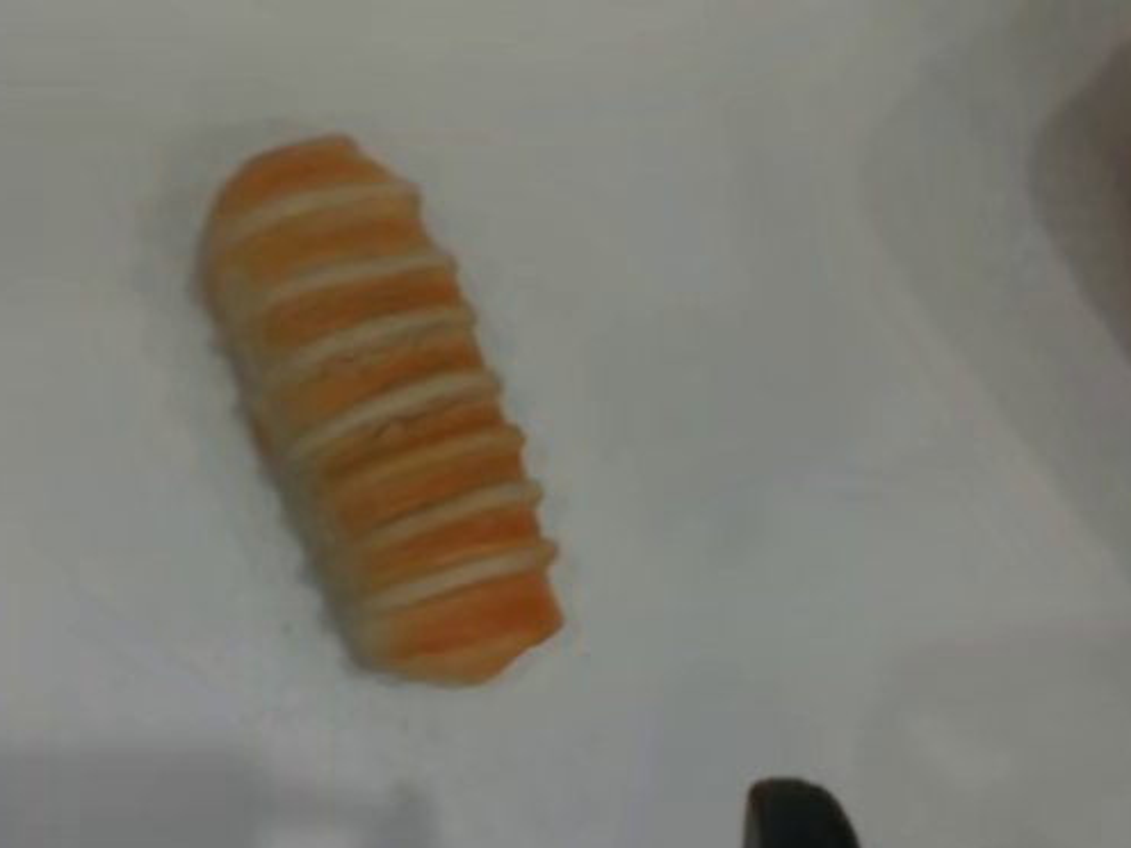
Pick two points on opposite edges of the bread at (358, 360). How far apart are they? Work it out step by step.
Physical size ≈ 12.0 cm
Endpoints: (276, 150), (483, 681)
Size in pixels = sqrt((483 - 276)^2 + (681 - 150)^2) = 570 px
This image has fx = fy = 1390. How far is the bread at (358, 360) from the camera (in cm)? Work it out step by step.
Depth = focal length * physical size / size in pixels = 1390 * 12.0 / 570 = 29.3 cm
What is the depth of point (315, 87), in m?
0.354
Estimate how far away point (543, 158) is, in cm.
36.7
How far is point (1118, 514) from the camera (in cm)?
39.1
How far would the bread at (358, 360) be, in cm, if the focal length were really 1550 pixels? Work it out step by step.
Depth = focal length * physical size / size in pixels = 1550 * 12.0 / 570 = 32.6 cm
